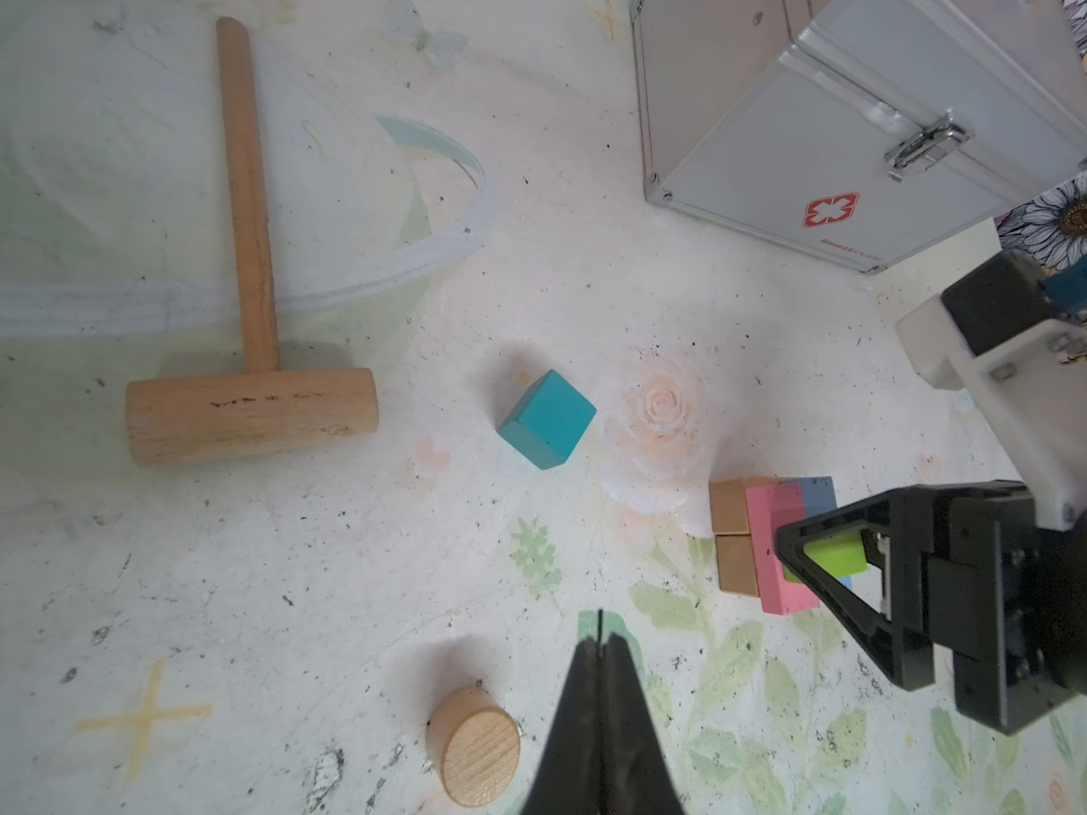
**If a level laser beam moves downward across the image from its top, which of the tan half-round block at (474,731) or the blue block at (816,488) does it cross first?**
The blue block.

**Which has fewer pixel columns between it and the image's right edge: the teal cube at (548,421) or the blue block at (816,488)?**
The blue block.

**In a camera coordinate system whose z axis points into the scene, would the tan half-round block at (474,731) sit at a higher z than the blue block at (816,488)?**
No.

**Which of the pink block at (775,505) or the tan half-round block at (474,731) has the larger y coordinate if y increases downward in the image?**
The tan half-round block.

**Which image direction, left or right, takes a centred tool toward the blue block at (816,488)?**
Right.

**If I drag the pink block at (775,505) straight toward the tan half-round block at (474,731), which way does it move in the image, right or left?**
Left.

